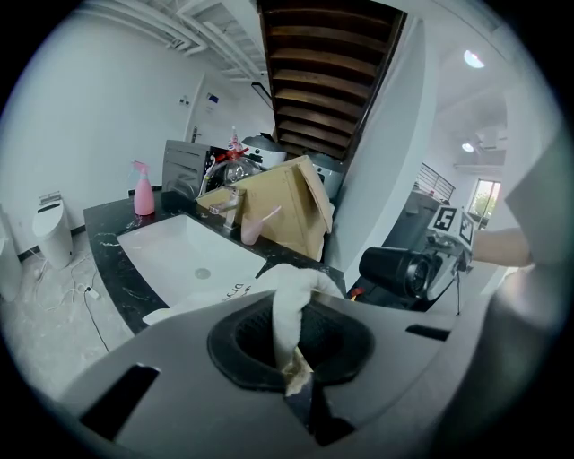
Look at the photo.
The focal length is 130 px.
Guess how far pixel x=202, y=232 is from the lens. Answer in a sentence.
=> Seen from the camera, pixel x=202, y=232 lies at a depth of 0.511 metres.
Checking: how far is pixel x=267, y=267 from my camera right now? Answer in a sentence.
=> Relative to the camera, pixel x=267, y=267 sits at a depth of 0.410 metres.
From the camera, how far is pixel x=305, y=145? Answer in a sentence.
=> From the lens, pixel x=305, y=145 is about 2.167 metres away.
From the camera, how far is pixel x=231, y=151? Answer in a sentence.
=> The z-distance from the camera to pixel x=231, y=151 is 0.737 metres.
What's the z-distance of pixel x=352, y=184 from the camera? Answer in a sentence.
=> As far as I can tell, pixel x=352, y=184 is 1.465 metres from the camera.
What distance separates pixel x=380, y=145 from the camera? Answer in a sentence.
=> The range from the camera to pixel x=380, y=145 is 0.880 metres.
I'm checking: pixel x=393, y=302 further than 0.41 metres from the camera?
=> yes
